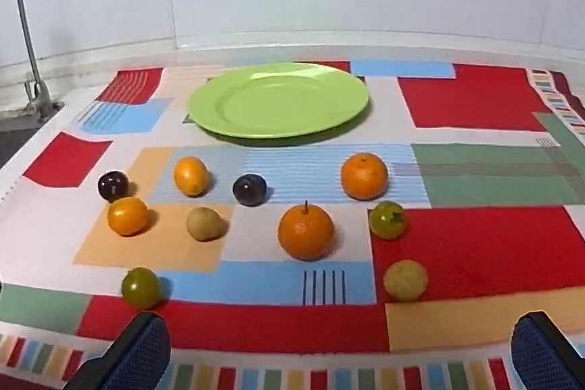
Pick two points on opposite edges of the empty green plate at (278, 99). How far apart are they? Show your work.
True size ≈ 22.0 cm
Edges: (188, 112), (367, 91)
Apparent size = √((367 - 188)² + (112 - 91)²) = 180 px
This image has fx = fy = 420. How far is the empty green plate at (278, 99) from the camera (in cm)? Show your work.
Depth = focal length × true size / apparent size = 420 × 22.0 / 180 = 51.3 cm
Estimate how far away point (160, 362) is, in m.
0.099
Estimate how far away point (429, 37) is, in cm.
60.8
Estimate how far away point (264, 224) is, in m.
0.334
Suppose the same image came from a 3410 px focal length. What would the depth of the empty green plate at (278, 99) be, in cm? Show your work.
Depth = focal length × true size / apparent size = 3410 × 22.0 / 180 = 416.8 cm
